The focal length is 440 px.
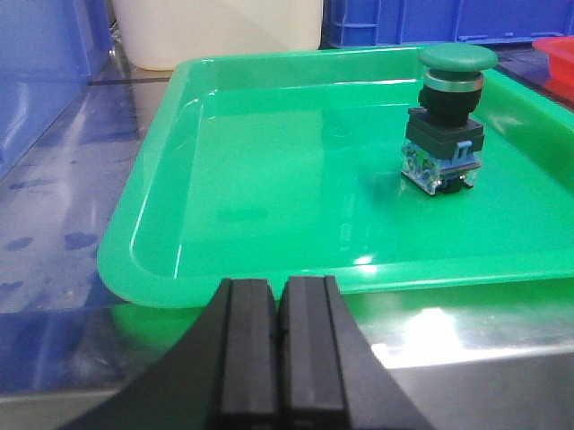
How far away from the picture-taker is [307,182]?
0.897 ft

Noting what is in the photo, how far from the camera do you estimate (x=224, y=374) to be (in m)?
0.076

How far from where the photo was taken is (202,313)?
93 mm

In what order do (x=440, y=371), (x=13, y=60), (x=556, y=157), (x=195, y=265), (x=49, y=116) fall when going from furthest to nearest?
(x=49, y=116), (x=13, y=60), (x=556, y=157), (x=195, y=265), (x=440, y=371)

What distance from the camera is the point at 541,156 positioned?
0.275 metres

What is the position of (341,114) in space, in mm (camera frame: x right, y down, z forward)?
(54, -68, 367)

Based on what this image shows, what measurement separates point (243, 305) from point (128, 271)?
0.088m

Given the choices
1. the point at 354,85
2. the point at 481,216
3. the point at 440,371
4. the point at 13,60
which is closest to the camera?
the point at 440,371

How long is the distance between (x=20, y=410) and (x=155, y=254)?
0.244 ft

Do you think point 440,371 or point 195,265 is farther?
point 195,265

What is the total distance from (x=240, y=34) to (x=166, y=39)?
0.257ft

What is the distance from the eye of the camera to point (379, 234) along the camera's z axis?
0.227 meters

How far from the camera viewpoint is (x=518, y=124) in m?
0.298

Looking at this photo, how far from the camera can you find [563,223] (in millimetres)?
228

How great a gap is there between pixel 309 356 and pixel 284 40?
0.449m

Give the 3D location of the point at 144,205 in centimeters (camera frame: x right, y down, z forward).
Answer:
(-6.1, 0.5, 20.6)

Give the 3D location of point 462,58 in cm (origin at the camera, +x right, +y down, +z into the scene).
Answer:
(9.0, -6.6, 21.6)

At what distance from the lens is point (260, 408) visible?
2.76 inches

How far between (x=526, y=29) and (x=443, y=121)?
387 mm

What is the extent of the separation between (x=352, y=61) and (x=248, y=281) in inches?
14.10

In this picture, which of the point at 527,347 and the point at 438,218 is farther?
the point at 438,218

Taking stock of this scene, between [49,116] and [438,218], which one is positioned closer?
[438,218]

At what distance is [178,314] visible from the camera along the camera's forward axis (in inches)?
6.97
